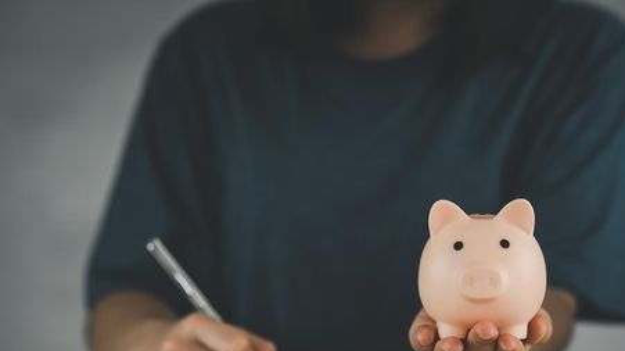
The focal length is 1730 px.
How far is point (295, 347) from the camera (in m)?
1.68
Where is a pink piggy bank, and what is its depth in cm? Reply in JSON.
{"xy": [481, 269], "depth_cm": 105.1}
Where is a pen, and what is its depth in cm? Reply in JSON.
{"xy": [198, 300], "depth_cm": 138.3}
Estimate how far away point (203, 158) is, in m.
1.70
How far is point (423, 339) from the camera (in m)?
1.06
